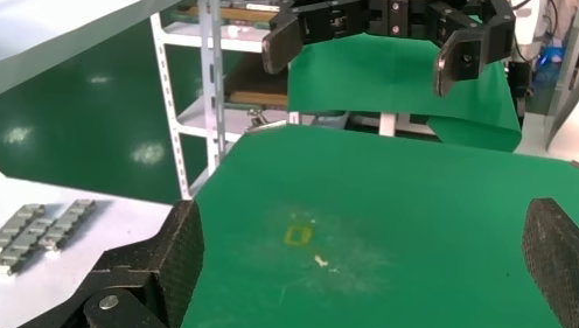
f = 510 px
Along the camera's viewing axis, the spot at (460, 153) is 2.6 feet out.
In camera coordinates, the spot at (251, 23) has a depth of 5.4 feet.
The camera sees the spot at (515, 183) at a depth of 2.4 feet.
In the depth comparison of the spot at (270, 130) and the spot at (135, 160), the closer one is the spot at (270, 130).
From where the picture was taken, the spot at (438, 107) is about 4.5 feet away.
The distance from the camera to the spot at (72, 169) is 7.6 feet.
